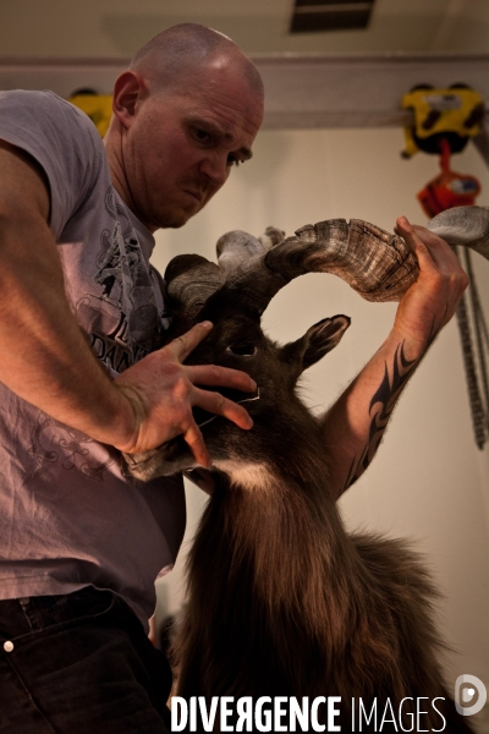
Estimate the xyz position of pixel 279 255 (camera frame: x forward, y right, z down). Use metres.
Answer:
(1.51, 0.07, -0.22)

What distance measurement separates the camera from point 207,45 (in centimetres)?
165

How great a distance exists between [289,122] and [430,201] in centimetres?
65

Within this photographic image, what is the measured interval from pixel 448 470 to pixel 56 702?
8.62ft

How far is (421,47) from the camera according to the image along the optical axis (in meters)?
4.00

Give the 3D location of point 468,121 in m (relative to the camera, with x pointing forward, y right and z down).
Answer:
(3.01, 0.89, -0.97)

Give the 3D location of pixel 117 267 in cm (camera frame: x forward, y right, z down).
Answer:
(139, -23, -18)

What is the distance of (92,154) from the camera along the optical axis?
1.26 metres

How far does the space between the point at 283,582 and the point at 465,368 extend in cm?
202

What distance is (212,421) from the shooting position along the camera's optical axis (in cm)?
141

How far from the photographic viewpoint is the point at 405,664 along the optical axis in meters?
1.62

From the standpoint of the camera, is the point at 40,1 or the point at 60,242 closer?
the point at 60,242

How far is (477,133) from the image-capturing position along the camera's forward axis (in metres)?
3.09

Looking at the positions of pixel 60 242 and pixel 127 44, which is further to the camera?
pixel 127 44

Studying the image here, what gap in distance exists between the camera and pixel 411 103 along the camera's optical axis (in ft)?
9.77

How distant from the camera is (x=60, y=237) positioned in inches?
50.9

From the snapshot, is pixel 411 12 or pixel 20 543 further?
pixel 411 12

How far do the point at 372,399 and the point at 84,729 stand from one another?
872mm

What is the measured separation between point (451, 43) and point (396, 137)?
23.6 inches

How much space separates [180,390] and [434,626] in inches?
39.0

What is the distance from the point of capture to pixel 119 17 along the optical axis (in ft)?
12.3
